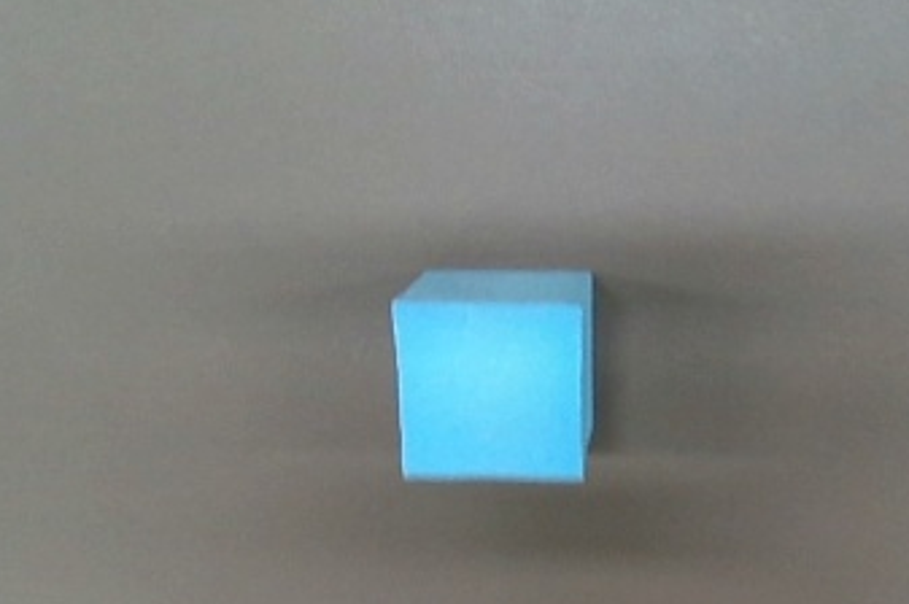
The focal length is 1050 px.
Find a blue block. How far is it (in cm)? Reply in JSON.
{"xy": [492, 373], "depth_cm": 34.8}
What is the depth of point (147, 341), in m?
0.41
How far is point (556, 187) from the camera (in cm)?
37.3
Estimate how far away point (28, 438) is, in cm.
42.3
